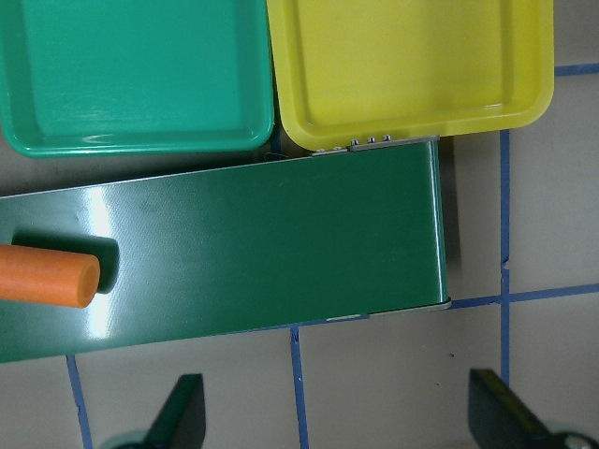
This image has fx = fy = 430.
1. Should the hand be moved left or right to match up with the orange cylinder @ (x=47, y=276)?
The orange cylinder @ (x=47, y=276)? left.
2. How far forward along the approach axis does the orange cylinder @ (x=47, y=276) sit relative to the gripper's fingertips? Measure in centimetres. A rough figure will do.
I'd say 19 centimetres.
